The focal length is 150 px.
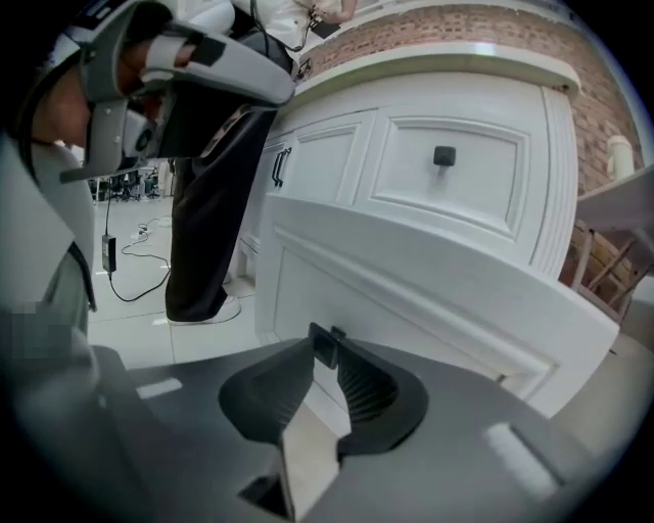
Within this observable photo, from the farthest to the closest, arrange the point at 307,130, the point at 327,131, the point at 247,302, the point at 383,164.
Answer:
the point at 247,302 > the point at 307,130 > the point at 327,131 > the point at 383,164

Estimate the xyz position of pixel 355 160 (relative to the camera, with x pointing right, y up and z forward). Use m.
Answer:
(0.052, 0.199, 0.272)

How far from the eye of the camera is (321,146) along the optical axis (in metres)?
0.328

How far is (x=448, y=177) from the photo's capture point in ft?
0.566

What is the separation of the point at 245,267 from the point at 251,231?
0.692ft

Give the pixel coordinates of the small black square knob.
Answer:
[324, 344]

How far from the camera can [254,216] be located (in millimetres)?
593

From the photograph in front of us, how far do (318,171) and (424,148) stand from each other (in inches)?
9.34

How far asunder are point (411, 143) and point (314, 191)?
232 millimetres

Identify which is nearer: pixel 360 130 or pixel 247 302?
pixel 360 130

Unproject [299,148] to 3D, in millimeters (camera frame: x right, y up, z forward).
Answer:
(-83, 324, 383)

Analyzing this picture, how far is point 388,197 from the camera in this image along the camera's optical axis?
238 millimetres

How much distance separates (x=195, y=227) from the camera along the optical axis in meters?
0.342

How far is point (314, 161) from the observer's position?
1.140 ft

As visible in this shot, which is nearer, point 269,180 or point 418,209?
point 418,209

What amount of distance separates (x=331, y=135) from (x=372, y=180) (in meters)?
0.174

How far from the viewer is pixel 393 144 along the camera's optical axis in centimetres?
21.6

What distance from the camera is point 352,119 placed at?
0.262 meters
